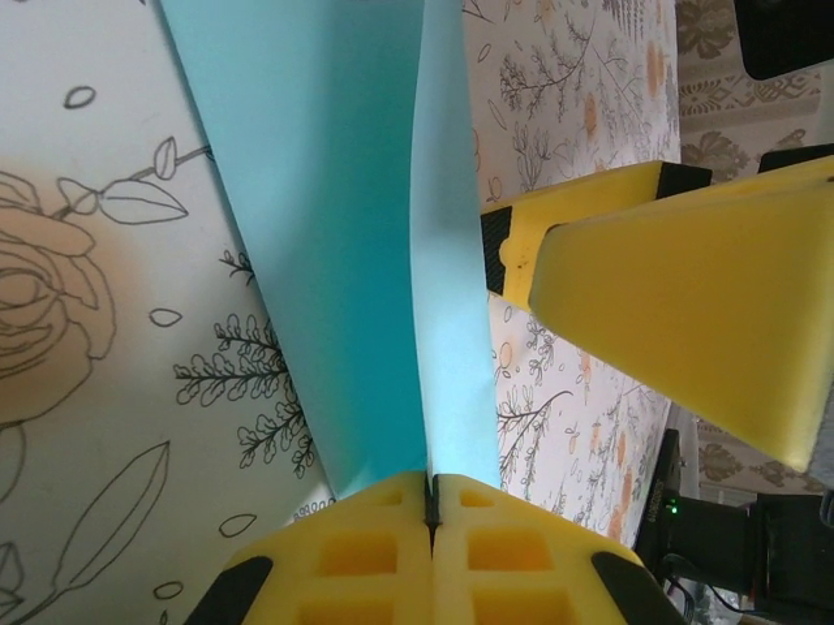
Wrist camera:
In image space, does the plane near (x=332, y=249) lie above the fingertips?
yes
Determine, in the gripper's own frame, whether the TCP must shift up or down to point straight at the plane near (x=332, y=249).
up
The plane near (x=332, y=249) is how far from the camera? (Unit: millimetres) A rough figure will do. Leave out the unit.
91
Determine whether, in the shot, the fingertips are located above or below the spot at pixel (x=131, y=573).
above
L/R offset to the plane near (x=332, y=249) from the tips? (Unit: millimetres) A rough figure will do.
18 left
